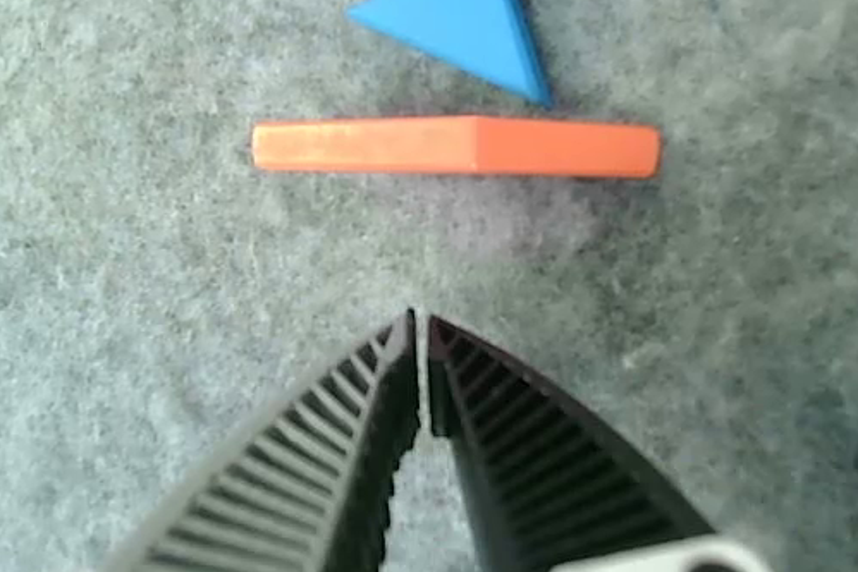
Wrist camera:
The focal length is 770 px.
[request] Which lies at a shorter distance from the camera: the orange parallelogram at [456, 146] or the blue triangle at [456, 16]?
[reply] orange parallelogram
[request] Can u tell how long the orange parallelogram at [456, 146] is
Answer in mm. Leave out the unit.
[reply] 84
